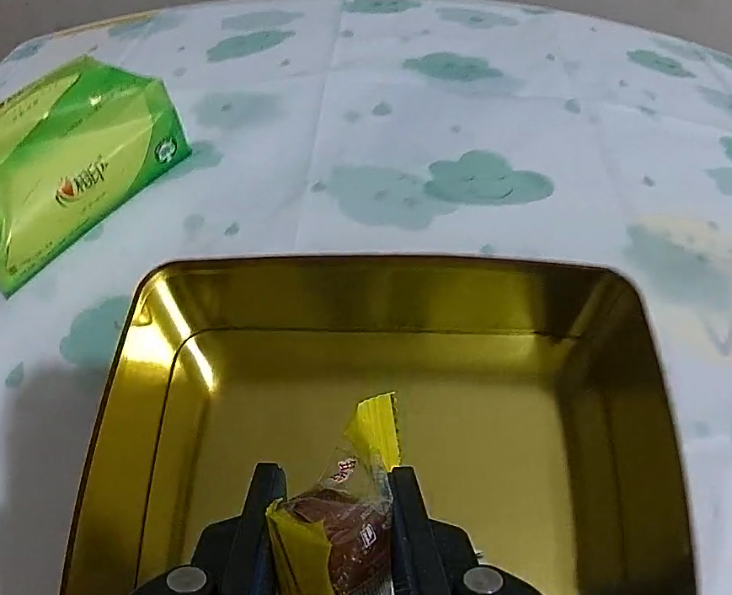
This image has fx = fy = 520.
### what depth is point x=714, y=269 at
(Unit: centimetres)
23.1 centimetres

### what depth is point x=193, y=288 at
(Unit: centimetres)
17.7 centimetres

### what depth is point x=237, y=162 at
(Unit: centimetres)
27.6 centimetres

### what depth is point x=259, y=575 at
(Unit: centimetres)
7.8 centimetres

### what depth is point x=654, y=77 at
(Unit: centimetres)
34.5 centimetres

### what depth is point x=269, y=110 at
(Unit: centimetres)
30.5 centimetres

